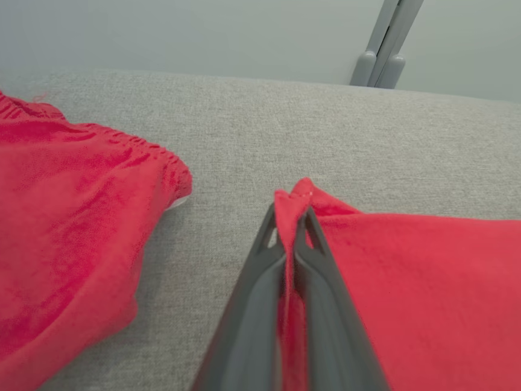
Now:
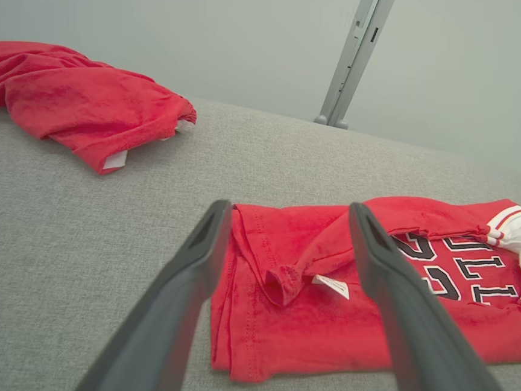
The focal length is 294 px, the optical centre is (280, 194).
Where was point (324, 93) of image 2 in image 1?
[375, 20]
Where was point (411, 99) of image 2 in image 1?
[502, 17]
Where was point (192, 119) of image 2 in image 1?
[183, 194]
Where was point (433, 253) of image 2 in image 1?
out of view
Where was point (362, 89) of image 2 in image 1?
[433, 6]
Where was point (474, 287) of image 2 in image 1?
out of view
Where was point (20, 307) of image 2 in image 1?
out of view
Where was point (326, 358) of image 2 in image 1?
out of view
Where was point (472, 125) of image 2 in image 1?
out of view
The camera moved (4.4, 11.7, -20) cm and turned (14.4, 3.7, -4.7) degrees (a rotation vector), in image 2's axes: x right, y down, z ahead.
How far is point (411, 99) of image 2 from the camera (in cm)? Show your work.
Match in image 1: (502, 17)
Lens distortion: too large to triangulate
Depth ≈ 87.8 cm
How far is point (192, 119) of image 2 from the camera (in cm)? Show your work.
Match in image 1: (183, 194)
Lens distortion: small
With the camera's turn undone = (183, 194) rotated by (-14.4, -3.7, 4.7) degrees = (155, 261)
Shift in y = 261 - 119 = 142 px
Pixels from centre = 261 - 194 = 67 px
Depth = (focal length × move down - pixels from centre × move ahead) / shift = (294 × 11.7 - 67 × (-20)) / 142 = (3439.8 - (-1340)) / 142 = 4779.8 / 142 = 33.7 cm
